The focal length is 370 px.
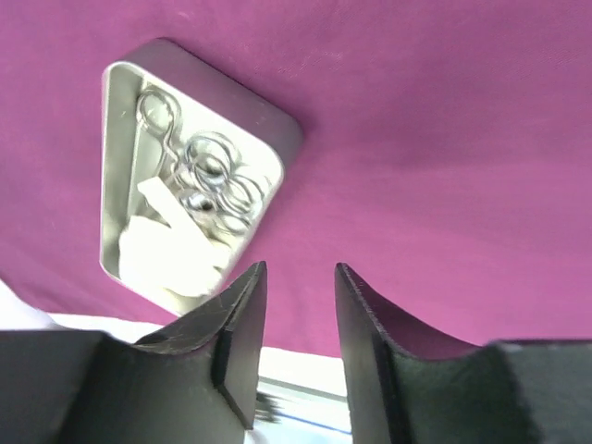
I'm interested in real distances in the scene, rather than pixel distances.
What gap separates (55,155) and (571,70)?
11.29 inches

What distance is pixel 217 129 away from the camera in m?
0.184

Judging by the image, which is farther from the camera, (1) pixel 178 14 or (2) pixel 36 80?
(2) pixel 36 80

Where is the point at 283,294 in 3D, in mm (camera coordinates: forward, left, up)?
(274, 15, -50)

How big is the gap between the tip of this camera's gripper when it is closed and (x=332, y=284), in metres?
0.101

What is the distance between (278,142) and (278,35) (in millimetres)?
42

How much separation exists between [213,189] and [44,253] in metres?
0.265

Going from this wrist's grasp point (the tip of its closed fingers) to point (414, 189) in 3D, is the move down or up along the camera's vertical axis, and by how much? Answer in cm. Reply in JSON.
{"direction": "up", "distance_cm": 3.6}

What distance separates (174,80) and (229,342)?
11.3cm

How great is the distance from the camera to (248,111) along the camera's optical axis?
0.505 feet

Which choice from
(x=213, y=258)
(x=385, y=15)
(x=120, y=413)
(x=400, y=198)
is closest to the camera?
(x=120, y=413)

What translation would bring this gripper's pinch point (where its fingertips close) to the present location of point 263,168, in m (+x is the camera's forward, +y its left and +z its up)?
(0.043, 0.020, 0.049)

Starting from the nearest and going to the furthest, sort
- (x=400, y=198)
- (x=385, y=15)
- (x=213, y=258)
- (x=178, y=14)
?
(x=385, y=15) < (x=178, y=14) < (x=400, y=198) < (x=213, y=258)

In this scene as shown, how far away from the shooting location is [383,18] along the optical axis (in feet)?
0.420

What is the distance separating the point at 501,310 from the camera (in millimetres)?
212

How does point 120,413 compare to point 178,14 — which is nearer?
point 120,413

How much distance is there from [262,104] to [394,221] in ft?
0.292

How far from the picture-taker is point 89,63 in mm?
183

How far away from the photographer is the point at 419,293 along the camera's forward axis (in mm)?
225

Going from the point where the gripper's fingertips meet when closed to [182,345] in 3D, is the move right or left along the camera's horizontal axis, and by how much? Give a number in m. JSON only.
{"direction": "left", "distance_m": 0.022}

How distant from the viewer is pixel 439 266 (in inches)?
8.01

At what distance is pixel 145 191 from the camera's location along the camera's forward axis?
227 millimetres

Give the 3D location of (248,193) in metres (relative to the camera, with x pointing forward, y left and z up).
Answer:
(0.208, 0.031, 0.019)

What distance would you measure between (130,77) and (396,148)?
12.6cm

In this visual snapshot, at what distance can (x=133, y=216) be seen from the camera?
248 mm

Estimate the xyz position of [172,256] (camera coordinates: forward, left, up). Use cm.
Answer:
(26.7, 9.6, -2.1)

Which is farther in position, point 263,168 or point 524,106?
point 263,168
